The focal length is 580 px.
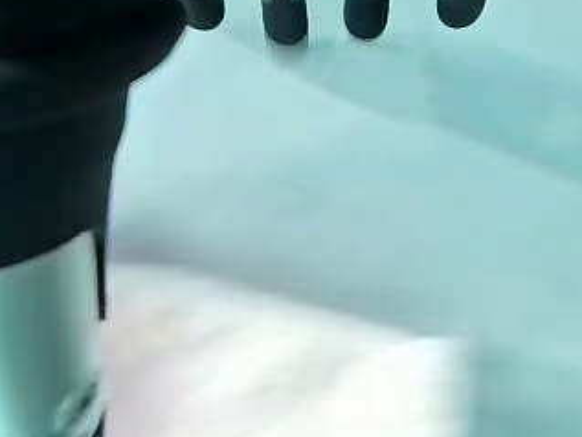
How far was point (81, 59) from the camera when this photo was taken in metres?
0.064

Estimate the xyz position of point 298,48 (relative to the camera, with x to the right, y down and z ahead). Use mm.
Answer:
(3, -64, 215)

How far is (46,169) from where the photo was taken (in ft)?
0.231

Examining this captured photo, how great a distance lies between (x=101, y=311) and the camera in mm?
94

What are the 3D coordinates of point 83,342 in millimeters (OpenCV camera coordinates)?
(-30, 18, 89)

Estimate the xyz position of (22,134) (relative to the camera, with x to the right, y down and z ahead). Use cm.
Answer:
(-3.0, -1.0, 6.7)

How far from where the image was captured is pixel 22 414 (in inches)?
3.40

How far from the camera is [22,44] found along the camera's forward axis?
60 millimetres

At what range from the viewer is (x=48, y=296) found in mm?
80

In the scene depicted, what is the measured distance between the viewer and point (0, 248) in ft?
0.238

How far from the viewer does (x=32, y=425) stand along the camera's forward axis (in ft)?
0.289

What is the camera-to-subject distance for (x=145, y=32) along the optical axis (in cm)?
6.8
